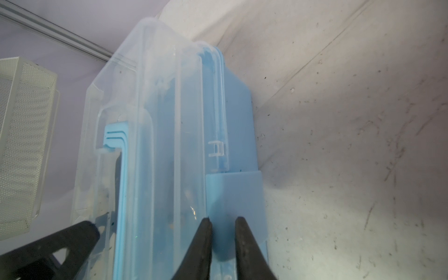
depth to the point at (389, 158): 0.12 meters
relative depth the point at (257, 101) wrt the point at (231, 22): -0.05 meters
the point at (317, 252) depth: 0.14 meters
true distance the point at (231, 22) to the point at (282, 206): 0.24 meters
